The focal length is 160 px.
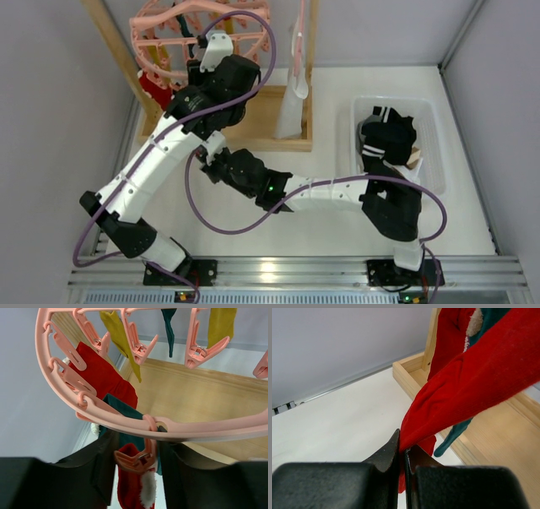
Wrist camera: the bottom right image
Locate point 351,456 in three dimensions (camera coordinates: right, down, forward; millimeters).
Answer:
(-113, 97, 341)

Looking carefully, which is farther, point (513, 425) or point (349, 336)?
point (349, 336)

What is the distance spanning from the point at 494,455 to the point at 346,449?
0.322 metres

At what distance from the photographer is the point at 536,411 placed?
391 millimetres

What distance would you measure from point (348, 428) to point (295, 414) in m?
0.139

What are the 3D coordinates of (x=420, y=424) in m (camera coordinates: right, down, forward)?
(0.009, 0.010, 0.107)

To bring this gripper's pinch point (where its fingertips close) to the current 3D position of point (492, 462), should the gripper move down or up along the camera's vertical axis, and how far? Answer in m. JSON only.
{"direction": "down", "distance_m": 0.093}

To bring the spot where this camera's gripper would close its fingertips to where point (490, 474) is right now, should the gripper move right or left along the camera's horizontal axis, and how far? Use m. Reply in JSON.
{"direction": "right", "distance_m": 0.021}

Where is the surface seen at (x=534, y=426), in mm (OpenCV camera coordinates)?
(322, 42, 406)

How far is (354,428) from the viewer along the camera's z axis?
14.97 inches

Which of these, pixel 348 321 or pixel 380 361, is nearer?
pixel 348 321

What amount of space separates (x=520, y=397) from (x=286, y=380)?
60.4cm

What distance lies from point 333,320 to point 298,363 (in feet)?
0.459

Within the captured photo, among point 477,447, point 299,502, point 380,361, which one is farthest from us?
point 380,361

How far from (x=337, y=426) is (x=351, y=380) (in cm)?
17.4

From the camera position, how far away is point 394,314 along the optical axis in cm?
47.8

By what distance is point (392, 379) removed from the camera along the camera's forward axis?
48.2cm

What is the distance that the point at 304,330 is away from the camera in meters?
0.370

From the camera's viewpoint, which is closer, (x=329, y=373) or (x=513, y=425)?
(x=513, y=425)

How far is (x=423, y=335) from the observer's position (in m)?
0.603

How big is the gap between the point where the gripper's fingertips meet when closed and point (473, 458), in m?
0.222

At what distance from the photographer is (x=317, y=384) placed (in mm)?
483

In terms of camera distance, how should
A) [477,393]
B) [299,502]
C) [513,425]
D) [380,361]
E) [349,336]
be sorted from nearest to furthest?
[299,502] < [477,393] < [513,425] < [349,336] < [380,361]

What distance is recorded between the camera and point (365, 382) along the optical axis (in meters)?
0.468

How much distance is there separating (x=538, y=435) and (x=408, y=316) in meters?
0.487

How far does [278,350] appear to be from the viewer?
369 mm

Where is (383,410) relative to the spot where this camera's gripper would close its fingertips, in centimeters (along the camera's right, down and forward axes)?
(-5.3, -2.0, 26.6)
